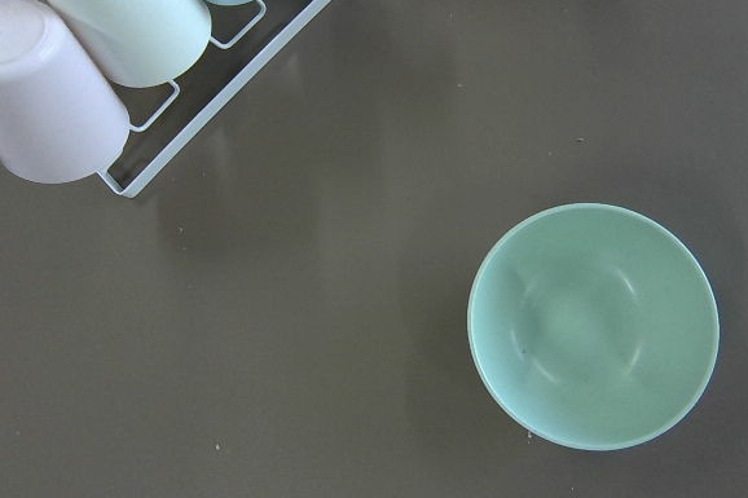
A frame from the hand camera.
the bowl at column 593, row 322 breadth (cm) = 13.6
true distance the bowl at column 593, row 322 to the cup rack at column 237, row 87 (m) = 0.297
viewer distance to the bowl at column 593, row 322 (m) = 0.381
